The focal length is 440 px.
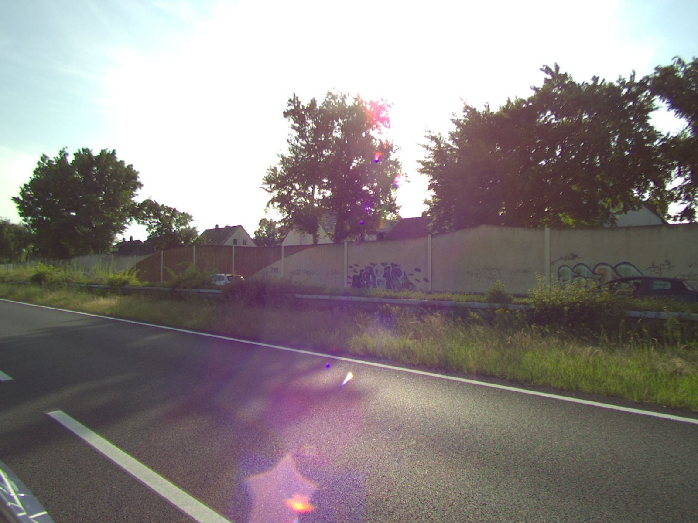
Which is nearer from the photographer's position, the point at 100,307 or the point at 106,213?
the point at 100,307

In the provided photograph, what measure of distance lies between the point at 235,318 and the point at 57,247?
2986 inches

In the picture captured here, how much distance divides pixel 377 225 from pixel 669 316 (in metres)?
27.5

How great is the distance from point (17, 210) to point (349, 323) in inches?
2758

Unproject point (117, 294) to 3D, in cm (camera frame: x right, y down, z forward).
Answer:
(-1005, 141, 1888)

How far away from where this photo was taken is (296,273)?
3008 cm

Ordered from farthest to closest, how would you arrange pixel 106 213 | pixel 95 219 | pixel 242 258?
pixel 106 213, pixel 95 219, pixel 242 258

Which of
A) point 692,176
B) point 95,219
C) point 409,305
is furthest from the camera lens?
point 95,219

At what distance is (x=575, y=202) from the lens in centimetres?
2395

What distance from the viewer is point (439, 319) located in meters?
8.61

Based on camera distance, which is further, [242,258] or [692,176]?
[242,258]

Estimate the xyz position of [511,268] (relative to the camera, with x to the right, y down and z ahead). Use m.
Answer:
(7.66, 0.32, 20.54)

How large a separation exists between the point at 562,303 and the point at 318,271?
71.7 ft

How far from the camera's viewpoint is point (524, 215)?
78.8 ft

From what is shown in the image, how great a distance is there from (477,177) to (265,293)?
15101 millimetres

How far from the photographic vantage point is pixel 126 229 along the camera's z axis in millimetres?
65780

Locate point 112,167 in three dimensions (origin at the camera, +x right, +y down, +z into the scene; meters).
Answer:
(-36.41, -14.16, 67.06)

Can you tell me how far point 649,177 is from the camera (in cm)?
1923

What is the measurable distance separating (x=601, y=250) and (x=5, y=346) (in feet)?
65.1

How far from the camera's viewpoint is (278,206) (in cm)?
3372

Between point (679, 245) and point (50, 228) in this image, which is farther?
point (50, 228)

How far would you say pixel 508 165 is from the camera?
72.9 feet

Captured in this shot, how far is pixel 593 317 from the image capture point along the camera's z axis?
24.2 feet
